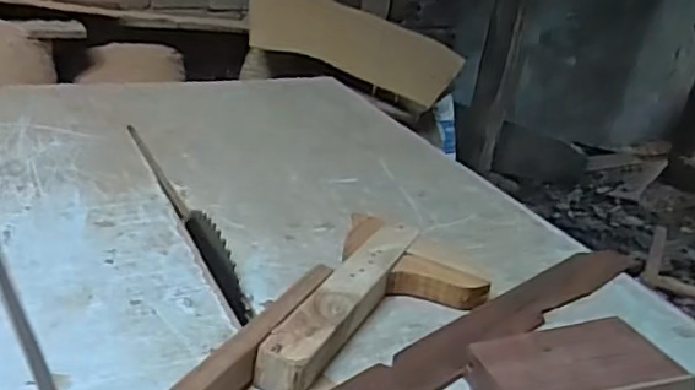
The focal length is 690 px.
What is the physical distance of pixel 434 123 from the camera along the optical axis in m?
2.02

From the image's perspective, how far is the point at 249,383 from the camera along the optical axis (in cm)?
53.9

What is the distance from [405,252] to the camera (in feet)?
2.32

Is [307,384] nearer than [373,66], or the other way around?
[307,384]

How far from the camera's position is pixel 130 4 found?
2.06 m

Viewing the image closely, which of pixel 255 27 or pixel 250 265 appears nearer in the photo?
pixel 250 265

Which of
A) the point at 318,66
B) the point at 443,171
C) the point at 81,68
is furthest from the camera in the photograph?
the point at 318,66

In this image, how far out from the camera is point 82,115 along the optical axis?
1.02 m

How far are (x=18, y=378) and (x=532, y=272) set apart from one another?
52.5 centimetres

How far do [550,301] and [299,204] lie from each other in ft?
1.05

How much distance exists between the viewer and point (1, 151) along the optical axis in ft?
2.86

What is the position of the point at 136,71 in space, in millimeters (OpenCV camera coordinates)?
(-583, -341, 1887)

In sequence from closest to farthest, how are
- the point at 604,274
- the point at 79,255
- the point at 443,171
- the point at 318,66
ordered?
1. the point at 79,255
2. the point at 604,274
3. the point at 443,171
4. the point at 318,66

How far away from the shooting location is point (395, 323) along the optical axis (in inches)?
25.57

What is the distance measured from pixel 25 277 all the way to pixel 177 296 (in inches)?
5.61

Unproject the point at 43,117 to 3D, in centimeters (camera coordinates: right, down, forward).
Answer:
(-44.3, -11.4, 99.2)

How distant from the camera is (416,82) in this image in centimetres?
192.4

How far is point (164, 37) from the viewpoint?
6.472 feet

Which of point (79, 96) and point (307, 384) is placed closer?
point (307, 384)

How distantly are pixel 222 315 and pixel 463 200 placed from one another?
1.394 ft

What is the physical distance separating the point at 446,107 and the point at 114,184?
1424 mm

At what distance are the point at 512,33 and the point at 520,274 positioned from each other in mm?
2249

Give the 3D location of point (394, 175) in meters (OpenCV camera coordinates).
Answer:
(0.066, -0.027, 0.975)
